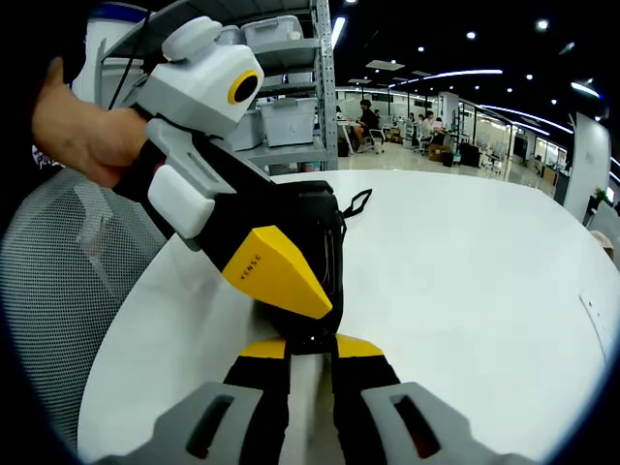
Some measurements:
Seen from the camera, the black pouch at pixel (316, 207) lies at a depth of 107 mm.
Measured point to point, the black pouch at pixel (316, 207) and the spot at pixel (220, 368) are 121 mm apart.
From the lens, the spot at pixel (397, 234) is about 222 mm away.
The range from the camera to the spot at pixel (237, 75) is 84 mm.
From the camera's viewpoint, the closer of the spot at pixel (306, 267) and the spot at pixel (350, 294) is the spot at pixel (306, 267).
